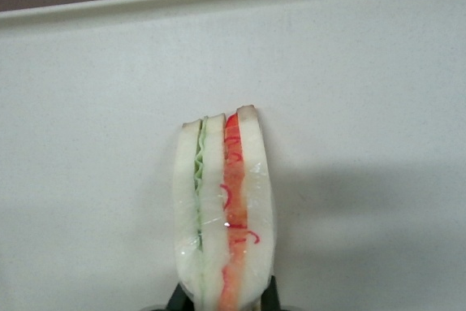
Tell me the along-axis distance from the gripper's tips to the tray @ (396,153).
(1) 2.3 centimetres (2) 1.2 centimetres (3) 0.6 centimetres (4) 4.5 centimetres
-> (4) 4.5 centimetres
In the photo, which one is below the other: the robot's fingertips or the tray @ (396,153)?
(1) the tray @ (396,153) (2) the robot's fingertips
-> (2) the robot's fingertips
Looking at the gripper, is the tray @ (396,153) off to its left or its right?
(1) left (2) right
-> (2) right
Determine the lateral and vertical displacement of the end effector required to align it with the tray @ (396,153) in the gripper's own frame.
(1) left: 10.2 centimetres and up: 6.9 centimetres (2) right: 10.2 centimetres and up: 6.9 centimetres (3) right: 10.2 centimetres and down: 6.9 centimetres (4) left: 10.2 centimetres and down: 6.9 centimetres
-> (2) right: 10.2 centimetres and up: 6.9 centimetres
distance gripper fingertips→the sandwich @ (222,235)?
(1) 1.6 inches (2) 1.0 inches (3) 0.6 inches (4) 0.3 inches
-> (1) 1.6 inches
